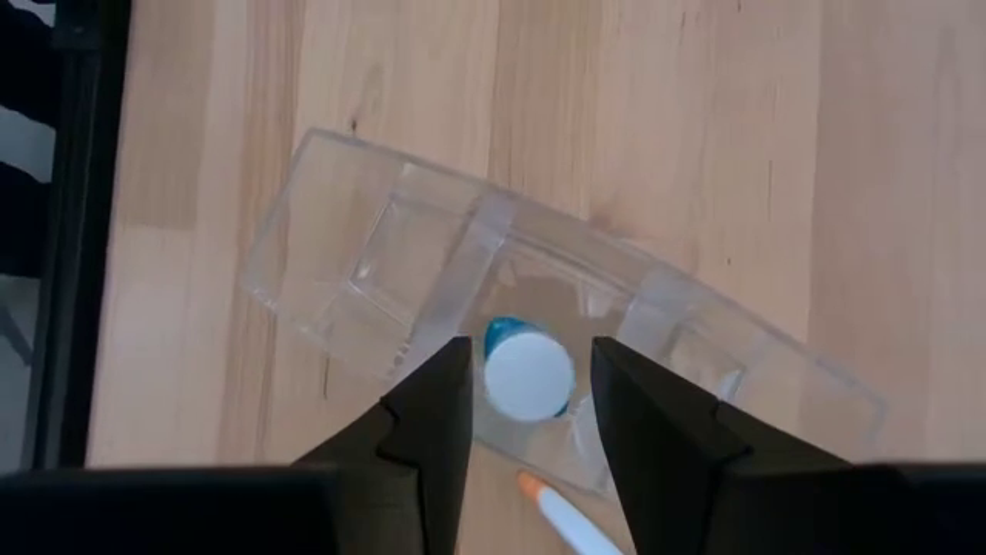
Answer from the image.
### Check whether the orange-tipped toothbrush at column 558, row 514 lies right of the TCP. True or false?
true

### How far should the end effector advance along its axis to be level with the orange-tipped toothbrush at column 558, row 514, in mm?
The along-axis distance from the fingertips to the orange-tipped toothbrush at column 558, row 514 works out to 69 mm.

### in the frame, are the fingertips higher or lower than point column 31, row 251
In the frame, the fingertips appear lower than point column 31, row 251.

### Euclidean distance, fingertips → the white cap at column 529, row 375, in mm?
Right now, the white cap at column 529, row 375 is 10 mm from the gripper tips.

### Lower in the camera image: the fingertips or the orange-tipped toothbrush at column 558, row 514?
In the camera image, the orange-tipped toothbrush at column 558, row 514 appears lower than the fingertips.

